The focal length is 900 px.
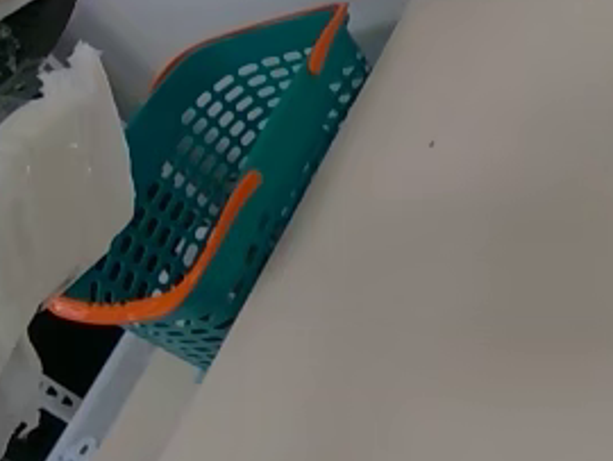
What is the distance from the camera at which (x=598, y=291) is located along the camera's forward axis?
56.4 centimetres

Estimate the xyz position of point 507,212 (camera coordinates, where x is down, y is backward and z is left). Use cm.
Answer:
(-1.3, -66.1, -15.0)

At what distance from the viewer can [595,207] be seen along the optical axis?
1.984 ft

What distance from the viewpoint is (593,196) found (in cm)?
61.3

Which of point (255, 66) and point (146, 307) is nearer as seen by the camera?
point (146, 307)

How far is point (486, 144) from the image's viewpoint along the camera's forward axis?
72.2cm

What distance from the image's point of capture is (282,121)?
32.98 inches

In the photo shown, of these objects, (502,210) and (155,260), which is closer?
(502,210)

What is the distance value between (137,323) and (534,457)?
1.326 feet

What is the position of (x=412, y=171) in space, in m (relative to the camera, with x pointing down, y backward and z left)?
(-0.051, -0.762, -0.091)

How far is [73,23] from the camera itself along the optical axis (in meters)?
1.485

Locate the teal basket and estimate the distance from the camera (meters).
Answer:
(305, 155), 0.851 meters

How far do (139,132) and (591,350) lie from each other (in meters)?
0.666

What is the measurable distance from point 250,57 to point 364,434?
1.910 ft

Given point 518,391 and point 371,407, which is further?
point 371,407

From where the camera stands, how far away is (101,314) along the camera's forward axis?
84.7cm

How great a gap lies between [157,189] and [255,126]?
0.503 ft

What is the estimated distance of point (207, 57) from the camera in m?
1.110
